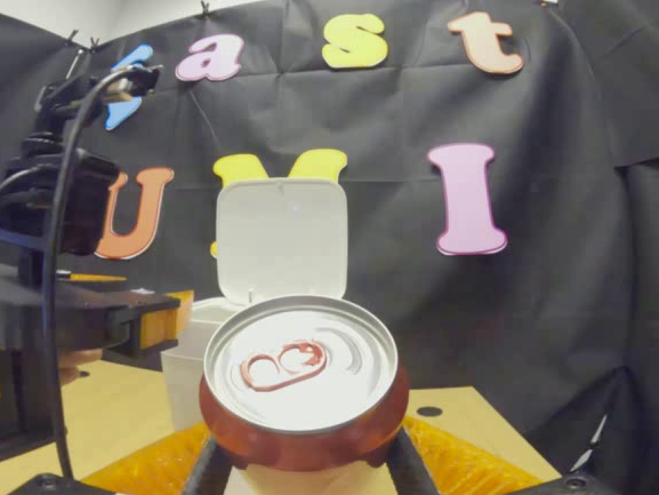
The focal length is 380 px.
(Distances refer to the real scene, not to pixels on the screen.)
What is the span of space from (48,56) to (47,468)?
1.374m

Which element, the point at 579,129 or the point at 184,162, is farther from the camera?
the point at 184,162

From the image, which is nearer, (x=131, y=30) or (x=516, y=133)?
(x=516, y=133)

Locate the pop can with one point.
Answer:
(303,394)

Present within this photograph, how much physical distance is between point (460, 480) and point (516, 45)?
44.16 inches

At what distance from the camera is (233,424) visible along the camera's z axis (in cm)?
9.4

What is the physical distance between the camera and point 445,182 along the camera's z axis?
0.818m

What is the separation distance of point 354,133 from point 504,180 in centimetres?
39.1

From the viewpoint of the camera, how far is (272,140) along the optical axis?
2.994 ft

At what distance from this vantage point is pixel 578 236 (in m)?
0.740

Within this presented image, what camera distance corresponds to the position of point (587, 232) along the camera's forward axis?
0.732m

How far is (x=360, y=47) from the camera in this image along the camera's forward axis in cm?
90.0

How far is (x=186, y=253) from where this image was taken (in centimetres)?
90.8

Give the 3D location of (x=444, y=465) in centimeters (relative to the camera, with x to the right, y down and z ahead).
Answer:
(3.8, 7.9, 9.4)

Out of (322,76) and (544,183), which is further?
(322,76)

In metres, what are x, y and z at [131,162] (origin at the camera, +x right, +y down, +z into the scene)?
(-0.584, -0.291, 0.953)

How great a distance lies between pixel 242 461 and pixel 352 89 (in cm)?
98.3

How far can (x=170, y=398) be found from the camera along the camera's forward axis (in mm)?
334
